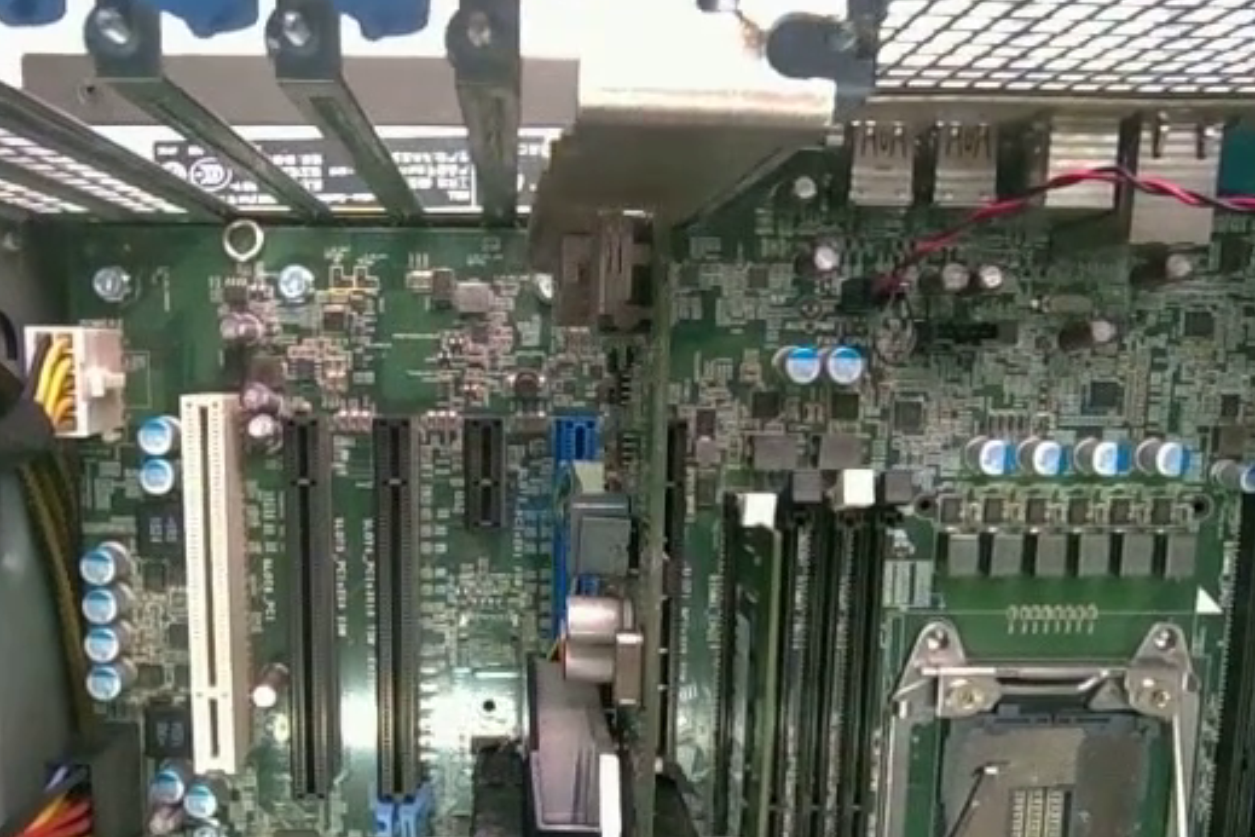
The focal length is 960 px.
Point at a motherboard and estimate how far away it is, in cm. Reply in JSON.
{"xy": [922, 516], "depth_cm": 22.3}
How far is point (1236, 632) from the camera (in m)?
0.226
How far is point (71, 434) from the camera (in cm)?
19.5
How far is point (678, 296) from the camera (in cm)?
21.6
